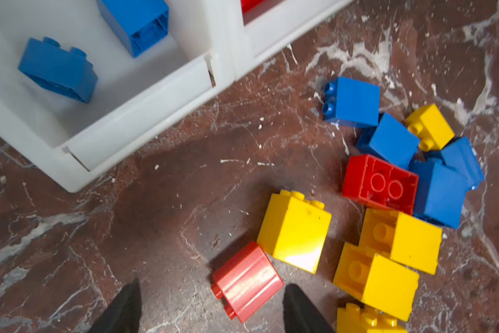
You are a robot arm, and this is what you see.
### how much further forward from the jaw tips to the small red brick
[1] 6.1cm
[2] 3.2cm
[1] 6.1cm

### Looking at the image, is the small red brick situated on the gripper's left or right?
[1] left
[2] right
[2] right

